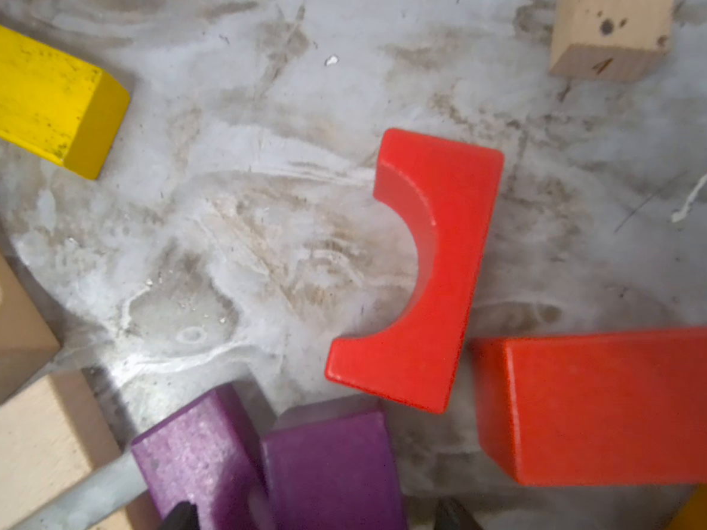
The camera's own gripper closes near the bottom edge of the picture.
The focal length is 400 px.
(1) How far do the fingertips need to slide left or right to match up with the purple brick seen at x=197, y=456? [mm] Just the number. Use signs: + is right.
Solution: -33
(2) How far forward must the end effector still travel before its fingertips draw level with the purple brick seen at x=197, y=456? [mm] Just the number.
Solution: 15
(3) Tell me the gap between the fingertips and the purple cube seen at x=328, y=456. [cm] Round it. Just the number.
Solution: 2
